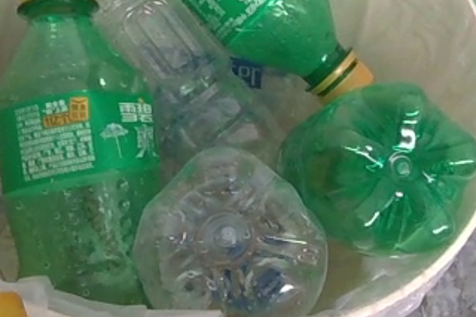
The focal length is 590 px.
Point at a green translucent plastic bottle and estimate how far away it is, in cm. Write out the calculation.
Location: (380, 162)
Opposite edges: (334, 101), (447, 245)
Span in pixels = √((447 - 334)² + (245 - 101)²) = 183 px
True span ≈ 6.2 cm
Depth = focal length · true span / span in pixels = 590 · 6.2 / 183 = 20.0 cm
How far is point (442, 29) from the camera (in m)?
0.29
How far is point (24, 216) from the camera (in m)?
0.21
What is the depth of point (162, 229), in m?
0.17
